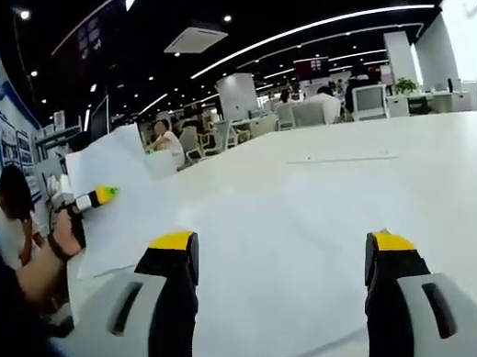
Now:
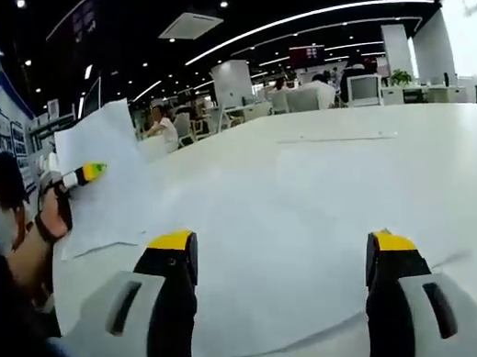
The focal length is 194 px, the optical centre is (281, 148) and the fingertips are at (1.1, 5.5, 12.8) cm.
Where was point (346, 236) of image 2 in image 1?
[350, 257]
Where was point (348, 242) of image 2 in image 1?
[351, 263]
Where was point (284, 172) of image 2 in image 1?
[291, 191]
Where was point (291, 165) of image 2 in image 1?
[298, 184]
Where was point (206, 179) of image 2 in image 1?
[215, 199]
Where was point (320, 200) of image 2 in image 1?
[326, 223]
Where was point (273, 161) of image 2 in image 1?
[280, 180]
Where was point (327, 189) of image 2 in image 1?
[333, 212]
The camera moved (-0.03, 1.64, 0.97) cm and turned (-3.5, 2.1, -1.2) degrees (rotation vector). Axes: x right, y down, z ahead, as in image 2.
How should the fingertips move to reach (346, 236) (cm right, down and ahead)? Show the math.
Match in image 1: (350, 257)
Lens distortion: too large to triangulate
Estimated depth: about 14.9 cm
Right of the camera: about 5.7 cm
Down from the camera: about 7.6 cm
From the fingertips = (right, down, depth) - fingertips = (5.7, 7.6, 14.9) - (1.1, 5.5, 12.8) = (4.6, 2.1, 2.1) cm
Would closing now pinch that exact spot? no
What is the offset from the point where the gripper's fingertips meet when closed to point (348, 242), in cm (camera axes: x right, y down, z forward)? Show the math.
Match in image 1: (351, 263)
Lens distortion: too large to triangulate
Estimated depth: about 14.1 cm
Right of the camera: about 5.6 cm
Down from the camera: about 7.8 cm
From the fingertips = (right, down, depth) - fingertips = (5.6, 7.8, 14.1) - (1.1, 5.5, 12.8) = (4.5, 2.3, 1.3) cm
Would closing now pinch that exact spot? no
